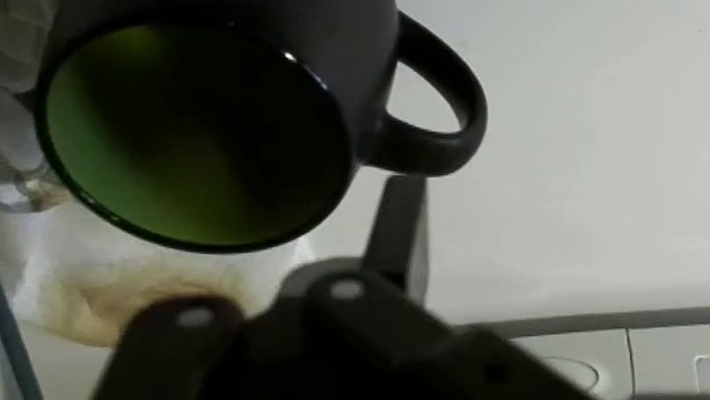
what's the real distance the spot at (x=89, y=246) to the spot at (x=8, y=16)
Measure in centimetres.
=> 15.0
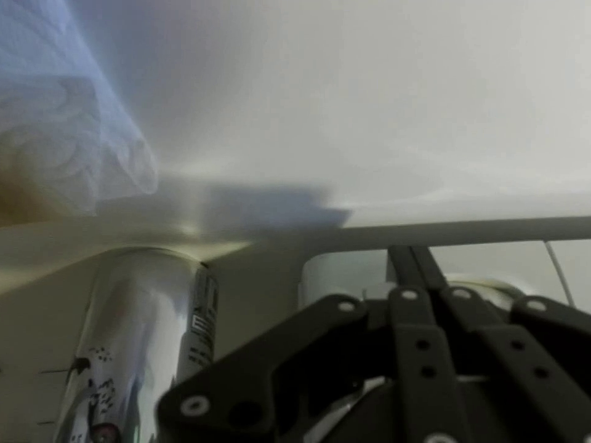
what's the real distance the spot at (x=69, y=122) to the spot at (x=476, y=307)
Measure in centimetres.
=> 12.2
